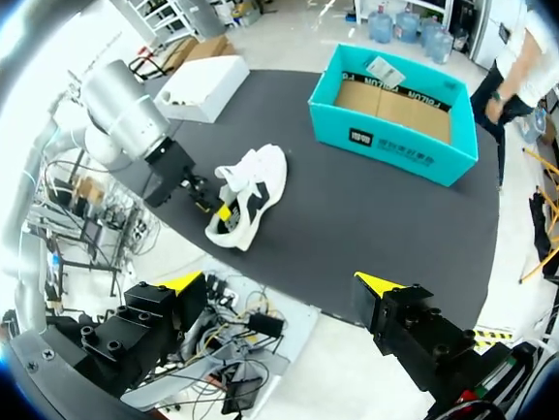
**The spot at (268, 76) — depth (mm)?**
Approximately 680 millimeters.

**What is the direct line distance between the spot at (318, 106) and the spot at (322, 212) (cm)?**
Looks like 25.1 centimeters.

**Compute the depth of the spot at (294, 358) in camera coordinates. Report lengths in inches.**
The spot at (294, 358) sits about 38.2 inches away.

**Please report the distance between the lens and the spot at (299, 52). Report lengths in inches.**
I'd say 70.5 inches.

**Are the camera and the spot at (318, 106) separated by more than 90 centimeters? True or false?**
false

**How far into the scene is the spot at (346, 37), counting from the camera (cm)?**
Estimated at 172.1 centimeters.

